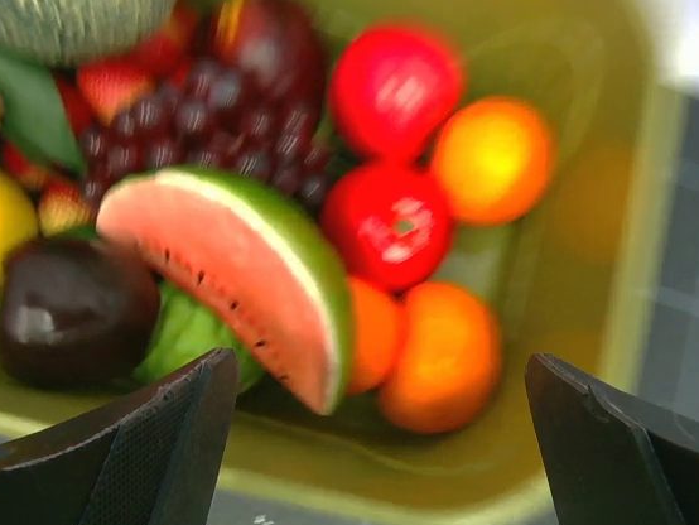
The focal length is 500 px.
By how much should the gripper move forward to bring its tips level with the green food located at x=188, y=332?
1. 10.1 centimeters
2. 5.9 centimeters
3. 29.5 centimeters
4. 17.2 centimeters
2

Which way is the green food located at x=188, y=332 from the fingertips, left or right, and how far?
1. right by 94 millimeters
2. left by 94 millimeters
2

